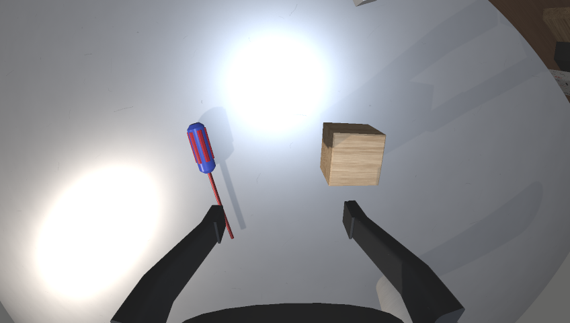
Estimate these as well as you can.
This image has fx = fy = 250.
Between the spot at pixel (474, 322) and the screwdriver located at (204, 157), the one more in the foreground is the screwdriver located at (204, 157).
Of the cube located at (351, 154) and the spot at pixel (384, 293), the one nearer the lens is the cube located at (351, 154).
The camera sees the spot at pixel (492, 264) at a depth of 28.0cm.
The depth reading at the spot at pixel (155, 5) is 15.5cm.
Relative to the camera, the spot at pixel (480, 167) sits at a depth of 21.7cm.
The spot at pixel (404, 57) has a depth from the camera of 17.8cm.
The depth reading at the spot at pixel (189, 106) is 18.6cm.
